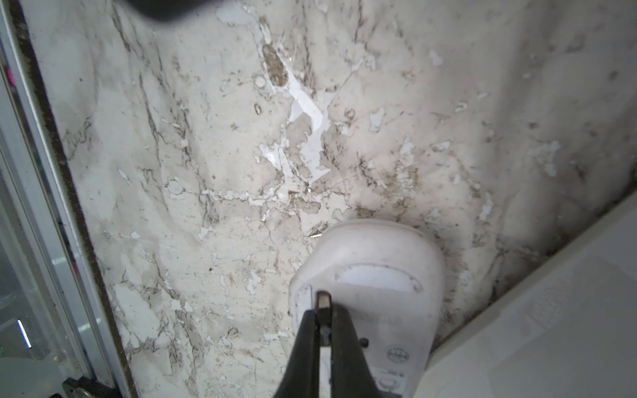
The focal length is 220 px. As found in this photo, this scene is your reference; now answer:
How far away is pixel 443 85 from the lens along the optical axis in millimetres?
91

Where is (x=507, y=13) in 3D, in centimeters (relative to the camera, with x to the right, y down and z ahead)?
(6.7, -6.2, 7.9)

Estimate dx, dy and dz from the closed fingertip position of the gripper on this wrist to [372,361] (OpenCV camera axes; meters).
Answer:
(0.024, 0.021, 0.009)

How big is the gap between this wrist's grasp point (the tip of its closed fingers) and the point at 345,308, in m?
0.012

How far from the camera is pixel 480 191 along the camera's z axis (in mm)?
99

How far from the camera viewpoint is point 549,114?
86 mm

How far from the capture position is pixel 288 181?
0.393 feet

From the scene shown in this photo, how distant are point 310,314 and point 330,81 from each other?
0.093 m

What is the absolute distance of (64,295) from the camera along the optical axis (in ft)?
0.669

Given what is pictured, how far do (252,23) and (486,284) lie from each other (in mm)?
162

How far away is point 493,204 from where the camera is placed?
3.92 inches

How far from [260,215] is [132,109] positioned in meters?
0.094

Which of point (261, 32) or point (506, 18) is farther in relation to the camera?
point (261, 32)

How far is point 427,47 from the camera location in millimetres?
88

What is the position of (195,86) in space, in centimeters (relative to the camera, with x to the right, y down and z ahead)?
(-6.5, -5.4, 11.6)

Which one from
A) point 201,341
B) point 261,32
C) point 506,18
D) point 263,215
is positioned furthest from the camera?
point 201,341

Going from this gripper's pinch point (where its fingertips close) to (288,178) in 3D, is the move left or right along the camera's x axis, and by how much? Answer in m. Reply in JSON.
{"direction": "left", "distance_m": 0.018}

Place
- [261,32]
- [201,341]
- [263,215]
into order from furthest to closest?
[201,341] → [263,215] → [261,32]

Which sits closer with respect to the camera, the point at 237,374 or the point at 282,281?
the point at 282,281

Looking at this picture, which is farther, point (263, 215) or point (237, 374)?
point (237, 374)

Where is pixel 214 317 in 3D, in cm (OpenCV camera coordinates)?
(-8.1, 8.6, 17.0)

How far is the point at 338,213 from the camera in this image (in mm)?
119

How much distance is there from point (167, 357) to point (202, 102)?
217 mm

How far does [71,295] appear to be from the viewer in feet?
0.661

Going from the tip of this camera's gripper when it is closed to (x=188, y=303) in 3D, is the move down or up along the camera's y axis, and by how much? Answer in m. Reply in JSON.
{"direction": "down", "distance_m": 0.026}

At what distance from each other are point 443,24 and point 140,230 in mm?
209

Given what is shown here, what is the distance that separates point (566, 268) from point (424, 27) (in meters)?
0.113
